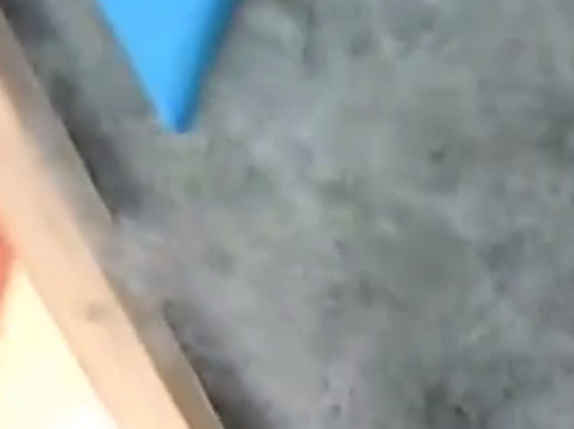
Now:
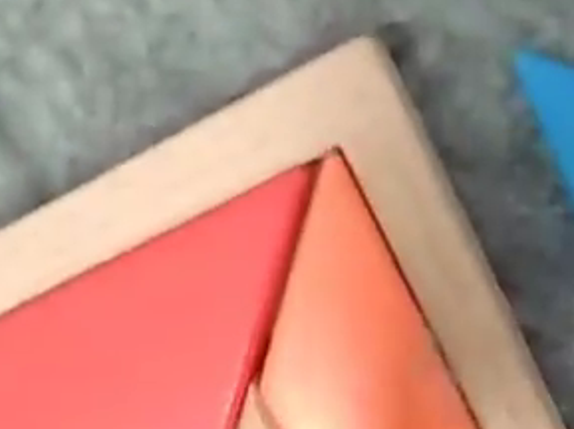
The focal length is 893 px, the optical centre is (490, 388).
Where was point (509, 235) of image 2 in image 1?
out of view
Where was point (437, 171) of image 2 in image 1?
out of view
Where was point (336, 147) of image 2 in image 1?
out of view
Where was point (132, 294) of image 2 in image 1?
out of view
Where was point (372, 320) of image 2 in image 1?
out of view
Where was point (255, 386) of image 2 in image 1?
out of view
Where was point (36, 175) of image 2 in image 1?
out of view
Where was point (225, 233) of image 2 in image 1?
out of view
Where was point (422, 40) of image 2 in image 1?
out of view
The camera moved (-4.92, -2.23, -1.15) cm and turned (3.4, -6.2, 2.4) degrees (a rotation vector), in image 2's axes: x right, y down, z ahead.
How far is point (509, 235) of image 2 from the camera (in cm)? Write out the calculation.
Same point in image 1: out of view, so can't triangulate
Estimated depth ≈ 12.5 cm
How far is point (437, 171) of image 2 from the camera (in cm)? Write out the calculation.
Same point in image 1: out of view, so can't triangulate
Estimated depth ≈ 11.5 cm
